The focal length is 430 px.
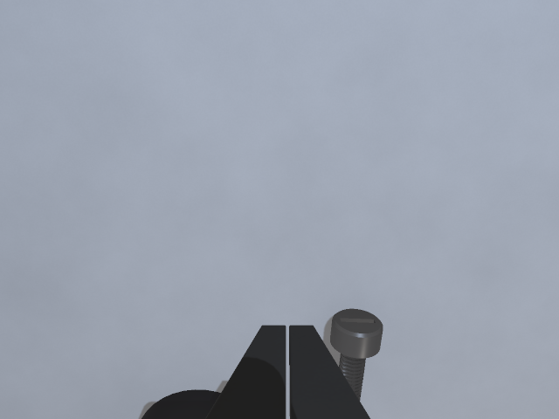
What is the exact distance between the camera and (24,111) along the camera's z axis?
0.23 m

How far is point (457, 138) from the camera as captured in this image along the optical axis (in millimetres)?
240

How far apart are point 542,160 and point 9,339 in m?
0.34

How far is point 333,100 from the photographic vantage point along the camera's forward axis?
23.2cm

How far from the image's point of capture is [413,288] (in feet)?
0.88

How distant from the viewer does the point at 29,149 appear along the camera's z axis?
0.771 feet

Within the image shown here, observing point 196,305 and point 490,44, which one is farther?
point 196,305

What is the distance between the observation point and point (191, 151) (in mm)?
238

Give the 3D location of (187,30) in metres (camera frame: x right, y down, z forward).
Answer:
(-0.047, -0.092, 0.219)

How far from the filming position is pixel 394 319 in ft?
0.90

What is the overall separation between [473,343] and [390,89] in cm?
17.5

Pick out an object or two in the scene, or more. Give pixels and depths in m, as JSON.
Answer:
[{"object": "bolt", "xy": [355, 343], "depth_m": 0.243}]

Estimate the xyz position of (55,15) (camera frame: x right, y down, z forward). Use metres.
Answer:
(-0.113, -0.098, 0.215)

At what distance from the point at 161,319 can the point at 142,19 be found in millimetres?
175

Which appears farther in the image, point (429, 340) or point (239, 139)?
point (429, 340)

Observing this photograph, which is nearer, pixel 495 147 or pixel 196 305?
pixel 495 147

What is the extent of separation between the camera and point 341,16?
21.9 centimetres

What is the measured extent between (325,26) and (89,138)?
14.0 cm
